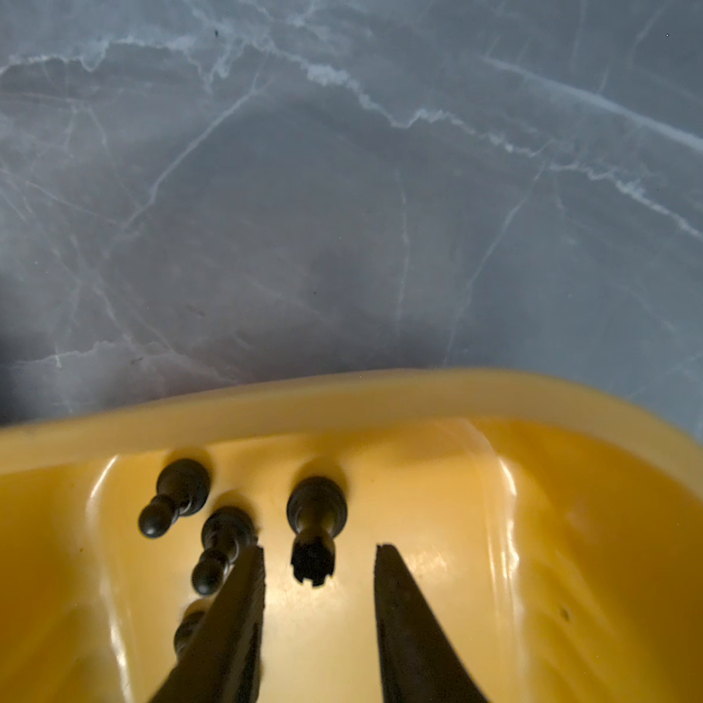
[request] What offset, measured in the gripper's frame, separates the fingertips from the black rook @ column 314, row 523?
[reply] right: 0 millimetres, up: 2 millimetres and forward: 10 millimetres
